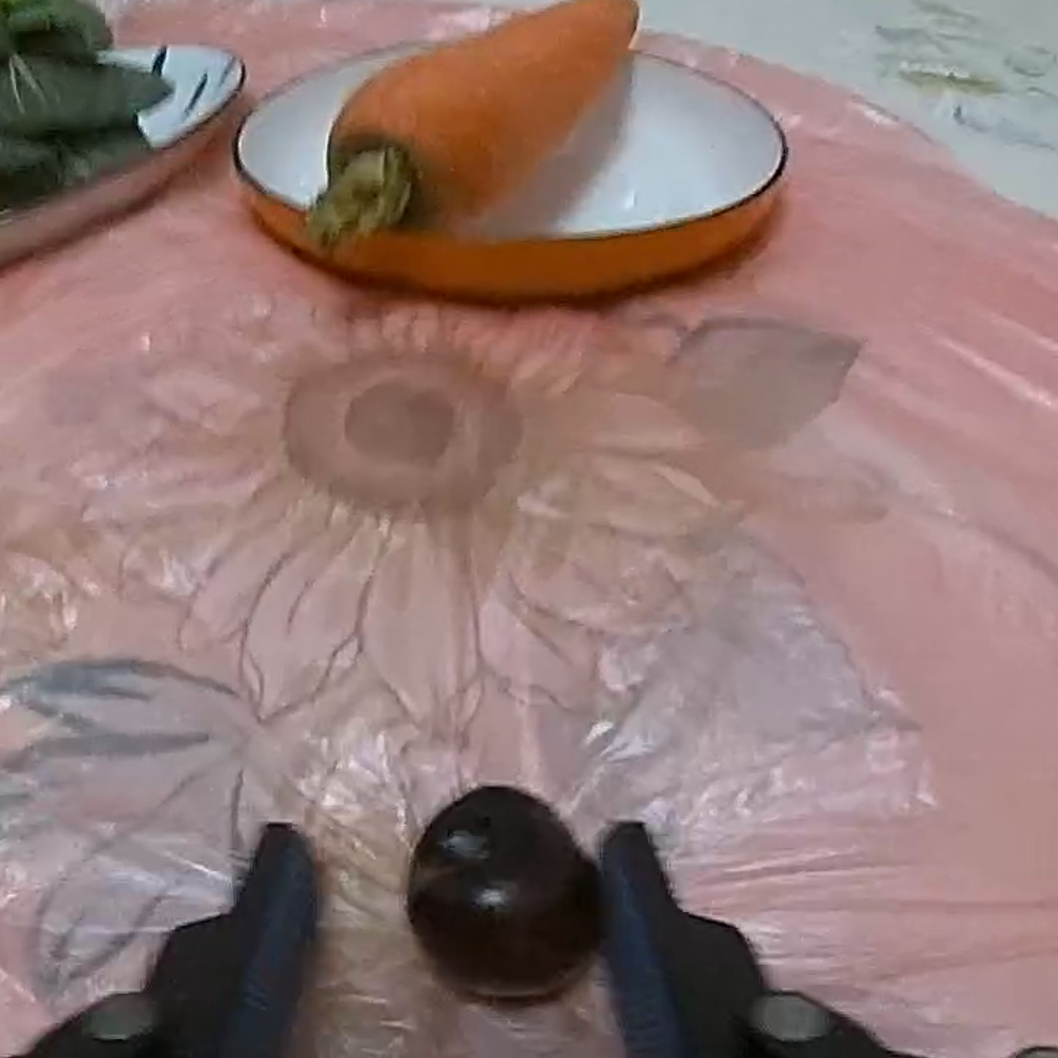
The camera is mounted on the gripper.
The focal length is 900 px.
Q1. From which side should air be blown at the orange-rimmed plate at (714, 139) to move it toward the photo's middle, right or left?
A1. Right

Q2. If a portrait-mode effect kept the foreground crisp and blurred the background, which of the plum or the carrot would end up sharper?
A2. The plum

